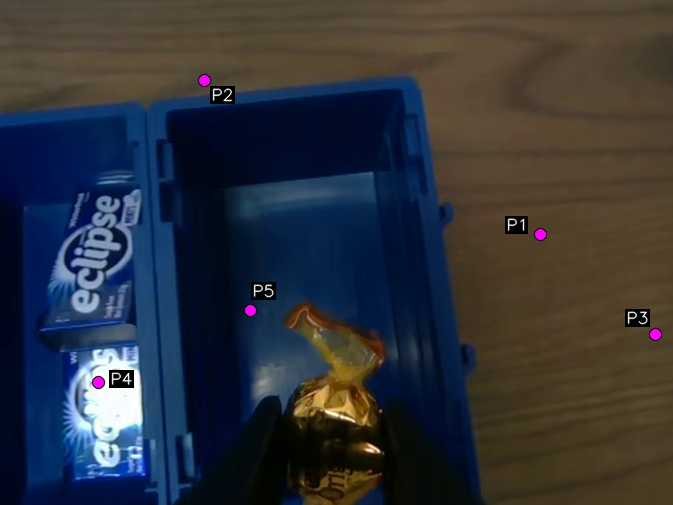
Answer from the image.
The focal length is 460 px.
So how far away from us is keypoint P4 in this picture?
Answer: 20.1 cm
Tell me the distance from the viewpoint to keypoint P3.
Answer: 24.4 cm
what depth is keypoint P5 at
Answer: 23.2 cm
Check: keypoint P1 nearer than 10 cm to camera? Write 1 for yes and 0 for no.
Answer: 0
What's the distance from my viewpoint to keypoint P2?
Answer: 25.8 cm
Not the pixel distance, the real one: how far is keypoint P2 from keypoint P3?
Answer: 28.4 cm
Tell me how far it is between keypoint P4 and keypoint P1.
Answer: 23.2 cm
